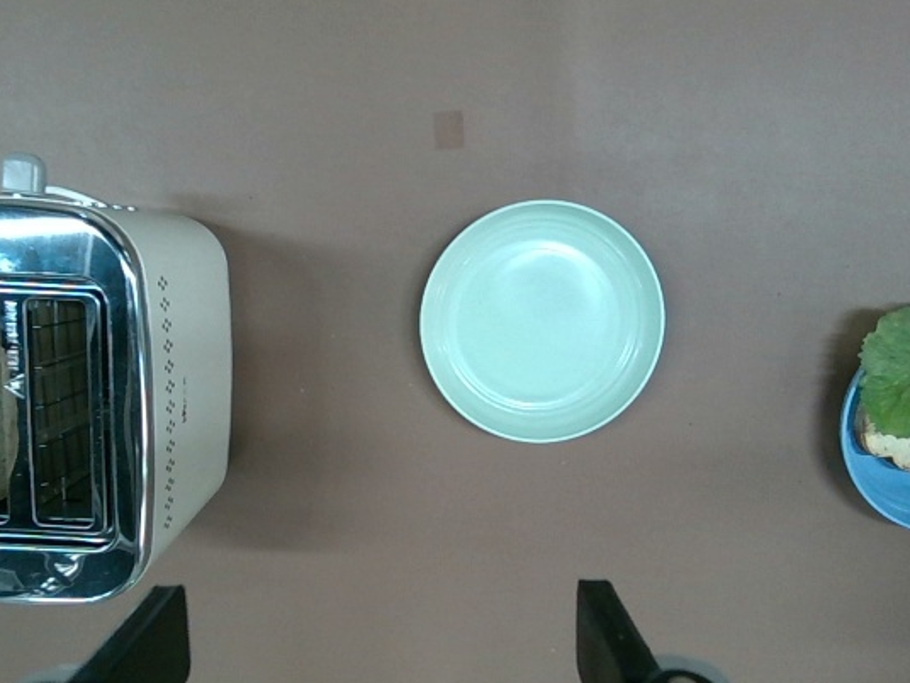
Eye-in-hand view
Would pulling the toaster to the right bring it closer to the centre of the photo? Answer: yes
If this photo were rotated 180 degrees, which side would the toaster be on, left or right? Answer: right
